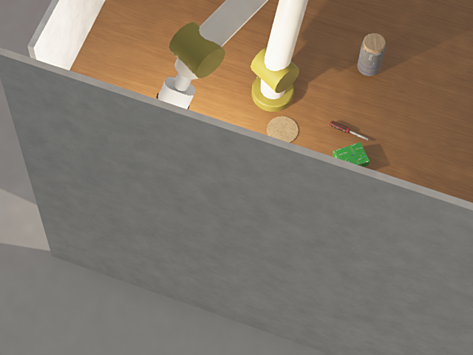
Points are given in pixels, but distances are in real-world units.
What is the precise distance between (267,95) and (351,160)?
1.109 ft

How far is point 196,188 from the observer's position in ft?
11.076

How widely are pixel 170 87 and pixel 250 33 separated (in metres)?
0.721

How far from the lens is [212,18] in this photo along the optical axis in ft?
10.022

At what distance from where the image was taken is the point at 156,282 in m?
4.152

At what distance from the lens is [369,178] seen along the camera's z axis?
2.964 m

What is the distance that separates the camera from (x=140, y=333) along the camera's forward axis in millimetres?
4177

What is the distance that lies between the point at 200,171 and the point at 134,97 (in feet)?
1.113

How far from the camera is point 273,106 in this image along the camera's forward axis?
3636mm

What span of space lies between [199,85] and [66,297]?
1031 millimetres

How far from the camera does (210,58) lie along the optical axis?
9.959ft

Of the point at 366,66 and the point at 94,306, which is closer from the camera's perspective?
the point at 366,66

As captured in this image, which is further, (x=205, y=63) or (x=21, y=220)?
(x=21, y=220)

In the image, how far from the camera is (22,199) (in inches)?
173.58

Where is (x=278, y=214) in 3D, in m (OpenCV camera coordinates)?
(0.120, 0.107, 3.331)

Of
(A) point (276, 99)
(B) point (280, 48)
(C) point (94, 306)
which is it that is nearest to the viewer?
(B) point (280, 48)

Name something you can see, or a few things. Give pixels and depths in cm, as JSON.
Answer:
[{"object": "jar", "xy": [371, 54], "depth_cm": 362.3}, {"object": "screwdriver", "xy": [344, 129], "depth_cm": 362.3}]

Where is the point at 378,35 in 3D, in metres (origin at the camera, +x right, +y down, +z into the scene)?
(0.442, -0.442, 3.633)
